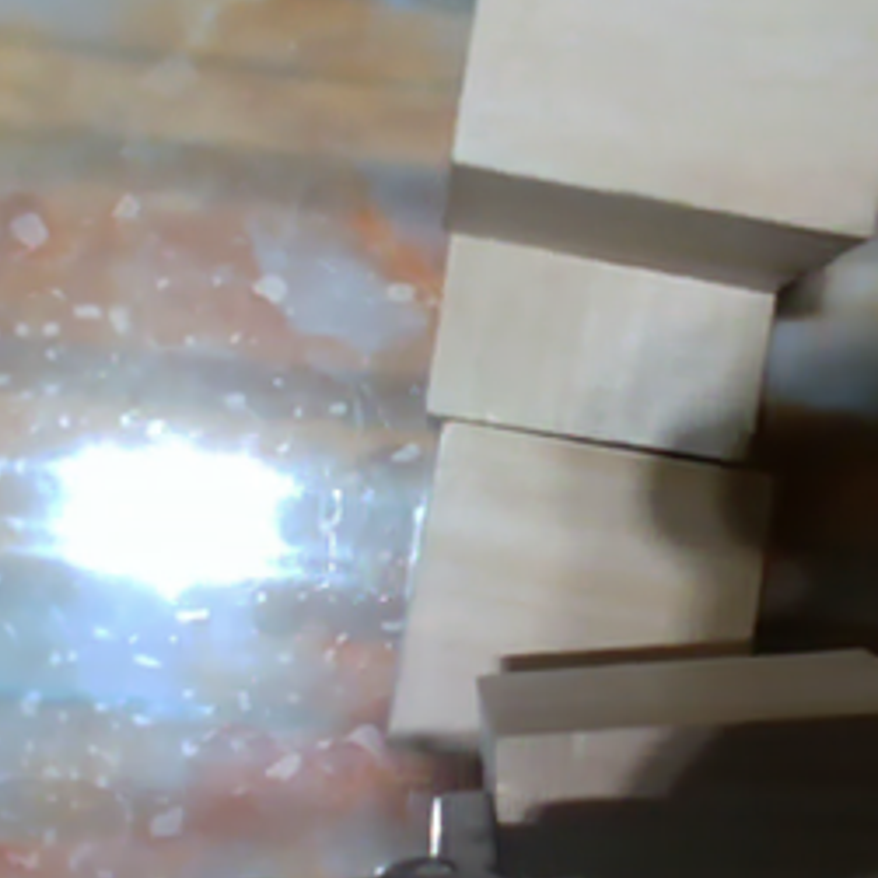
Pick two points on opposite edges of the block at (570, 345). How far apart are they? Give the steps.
Physical span ≈ 5.8 cm
Endpoints: (440, 324), (761, 377)
Span in the image = √((761 − 440)² + (377 − 324)²) = 325 px
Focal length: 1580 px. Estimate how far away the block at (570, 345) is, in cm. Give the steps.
Distance from the camera = focal length × physical span ÷ span in the image = 1580 × 5.8 ÷ 325 = 28.2 cm
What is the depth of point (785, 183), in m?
0.221
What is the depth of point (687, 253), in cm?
25.7
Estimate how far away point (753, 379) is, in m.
0.280
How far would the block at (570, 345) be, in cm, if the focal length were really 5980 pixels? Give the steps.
Distance from the camera = focal length × physical span ÷ span in the image = 5980 × 5.8 ÷ 325 = 106.7 cm
